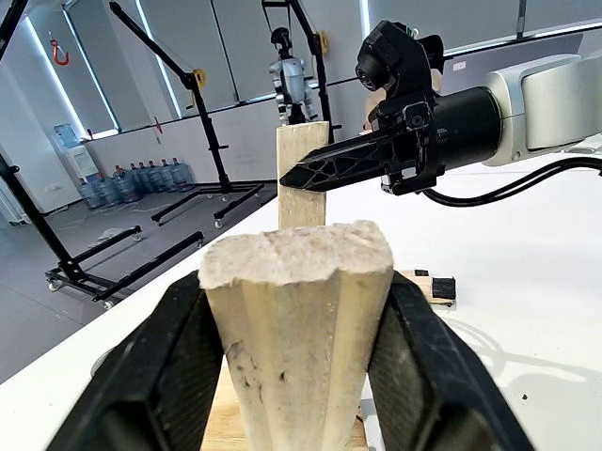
**If I'm looking through this camera, how far away is the leg at (296, 311)? Use a full sentence.**
The image puts the leg at (296, 311) at a depth of 65 mm.

**Where along the depth axis is the point at (12, 394), counting from the camera? Use a full sentence.**
The depth of the point at (12, 394) is 331 mm.

**Please tell me the depth of the point at (528, 150) as seen from the camera. Use a full sentence.**
Seen from the camera, the point at (528, 150) lies at a depth of 178 mm.

**What's the distance between the point at (247, 327) and the leg at (296, 311)? Use a full sentence.**
Between the point at (247, 327) and the leg at (296, 311), the distance is 13 mm.

**Distance of the point at (247, 327) from the lens? Use a full sentence.**
Looking through the camera, the point at (247, 327) is about 68 mm away.

**Where along the depth axis is the point at (314, 298), counting from the camera? Use a full sentence.**
The range from the camera to the point at (314, 298) is 63 mm.

**Work out how far the point at (366, 145) is from the camera's viewpoint. Use a full sentence.**
From where the picture was taken, the point at (366, 145) is about 175 mm away.

**What depth would a depth sensor at the camera report for the point at (324, 295)? Use a full sentence.**
The point at (324, 295) has a depth from the camera of 63 mm.

